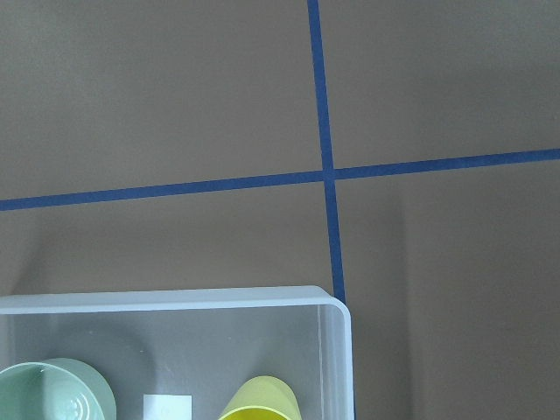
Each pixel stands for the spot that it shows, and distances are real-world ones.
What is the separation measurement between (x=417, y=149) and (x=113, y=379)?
35.3 cm

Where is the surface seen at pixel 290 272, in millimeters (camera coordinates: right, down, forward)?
(10, 55, 374)

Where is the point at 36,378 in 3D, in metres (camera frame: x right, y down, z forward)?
(-0.230, 0.157, 0.382)

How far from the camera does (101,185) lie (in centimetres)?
38.3

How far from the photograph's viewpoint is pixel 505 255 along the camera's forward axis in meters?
0.365

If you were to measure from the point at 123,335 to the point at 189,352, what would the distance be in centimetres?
6.4

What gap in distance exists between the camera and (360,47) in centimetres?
37.4

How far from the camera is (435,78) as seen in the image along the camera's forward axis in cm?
37.0

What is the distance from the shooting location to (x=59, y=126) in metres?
0.385

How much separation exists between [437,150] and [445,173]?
0.022m

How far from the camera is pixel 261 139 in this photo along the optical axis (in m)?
0.377

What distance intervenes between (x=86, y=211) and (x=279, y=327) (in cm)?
21.1

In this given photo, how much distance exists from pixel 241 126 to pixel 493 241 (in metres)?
0.252

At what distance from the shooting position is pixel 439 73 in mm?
370

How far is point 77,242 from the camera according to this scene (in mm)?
384

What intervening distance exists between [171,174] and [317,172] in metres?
0.136

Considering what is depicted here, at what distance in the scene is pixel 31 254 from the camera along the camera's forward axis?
386 millimetres

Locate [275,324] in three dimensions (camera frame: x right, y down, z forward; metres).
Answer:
(-0.005, 0.102, 0.372)
